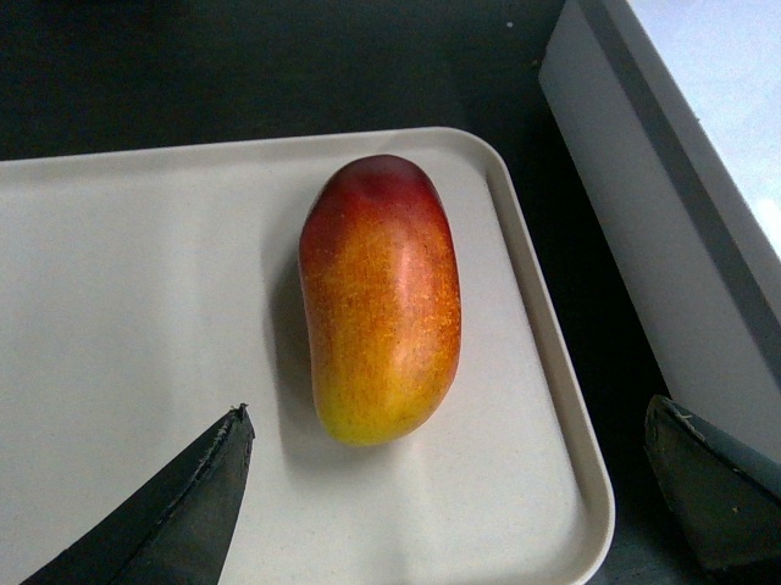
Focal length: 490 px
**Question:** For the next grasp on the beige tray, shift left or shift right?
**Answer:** Left.

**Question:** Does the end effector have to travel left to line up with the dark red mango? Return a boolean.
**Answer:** True

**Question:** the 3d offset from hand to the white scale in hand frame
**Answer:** 82 millimeters right, then 24 millimeters up, then 79 millimeters forward.

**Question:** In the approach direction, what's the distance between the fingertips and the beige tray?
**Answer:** ~109 millimeters.

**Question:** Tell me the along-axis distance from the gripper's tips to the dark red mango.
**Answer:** ~64 millimeters.

